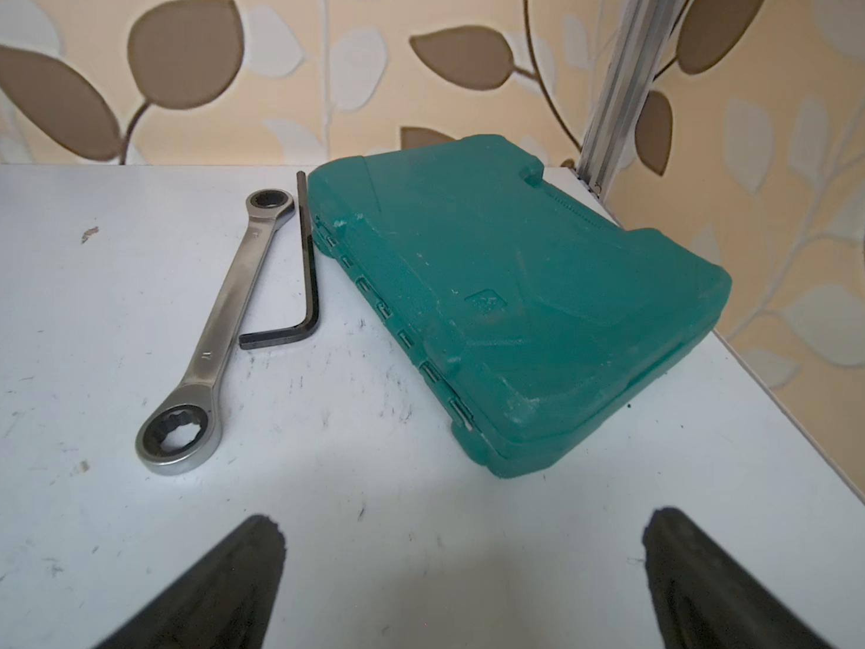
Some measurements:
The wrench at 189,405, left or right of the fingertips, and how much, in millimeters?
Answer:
Left by 135 mm
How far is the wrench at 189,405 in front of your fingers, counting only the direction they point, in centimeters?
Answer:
~9.4 cm
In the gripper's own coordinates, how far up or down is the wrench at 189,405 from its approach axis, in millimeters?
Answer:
Down by 38 mm
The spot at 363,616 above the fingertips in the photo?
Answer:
No
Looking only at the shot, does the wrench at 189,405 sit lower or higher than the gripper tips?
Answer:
Higher
